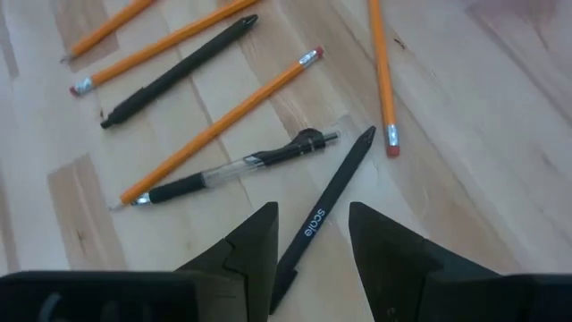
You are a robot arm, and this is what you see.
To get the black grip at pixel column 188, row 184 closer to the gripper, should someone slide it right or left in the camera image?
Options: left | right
right
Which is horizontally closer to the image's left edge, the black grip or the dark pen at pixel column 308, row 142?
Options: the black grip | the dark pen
the black grip
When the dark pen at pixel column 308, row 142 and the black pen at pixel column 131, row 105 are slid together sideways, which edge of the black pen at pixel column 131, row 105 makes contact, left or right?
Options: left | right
right
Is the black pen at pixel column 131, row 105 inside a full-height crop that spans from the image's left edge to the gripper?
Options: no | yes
yes
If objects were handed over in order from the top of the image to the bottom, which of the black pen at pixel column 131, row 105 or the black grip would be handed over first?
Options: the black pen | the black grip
the black pen
